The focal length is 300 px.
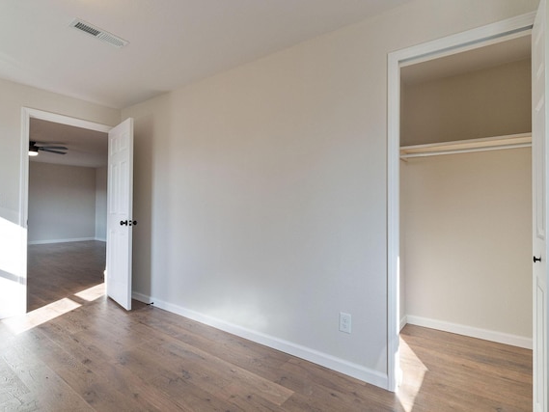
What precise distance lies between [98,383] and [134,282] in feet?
6.64

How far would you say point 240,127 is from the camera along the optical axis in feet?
9.12

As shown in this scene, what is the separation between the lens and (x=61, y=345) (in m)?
2.50

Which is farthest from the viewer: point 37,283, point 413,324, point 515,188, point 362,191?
point 37,283

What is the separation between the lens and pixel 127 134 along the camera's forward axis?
3.45 meters

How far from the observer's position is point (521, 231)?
2.49 meters

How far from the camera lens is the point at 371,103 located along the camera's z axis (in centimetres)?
201

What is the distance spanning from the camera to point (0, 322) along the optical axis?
305 cm

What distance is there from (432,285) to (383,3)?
2.51 meters

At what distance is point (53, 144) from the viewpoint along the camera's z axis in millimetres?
6660

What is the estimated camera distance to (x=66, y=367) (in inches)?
85.6

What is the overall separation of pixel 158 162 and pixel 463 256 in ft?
11.3

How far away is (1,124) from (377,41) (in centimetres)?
376

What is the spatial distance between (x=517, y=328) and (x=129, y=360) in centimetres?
320

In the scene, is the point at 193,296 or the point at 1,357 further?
the point at 193,296

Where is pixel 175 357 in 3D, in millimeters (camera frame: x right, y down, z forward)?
(-771, 1180, 2337)

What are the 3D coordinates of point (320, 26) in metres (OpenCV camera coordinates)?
(0.34, -1.30, 2.13)

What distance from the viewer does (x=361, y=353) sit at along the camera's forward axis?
2.04 m

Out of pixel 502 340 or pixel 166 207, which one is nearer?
pixel 502 340

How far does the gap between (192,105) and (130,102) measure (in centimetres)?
118

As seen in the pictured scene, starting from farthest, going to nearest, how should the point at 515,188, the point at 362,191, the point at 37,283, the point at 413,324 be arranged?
1. the point at 37,283
2. the point at 413,324
3. the point at 515,188
4. the point at 362,191

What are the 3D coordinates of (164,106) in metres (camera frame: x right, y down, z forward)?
(-1.28, -1.17, 3.52)
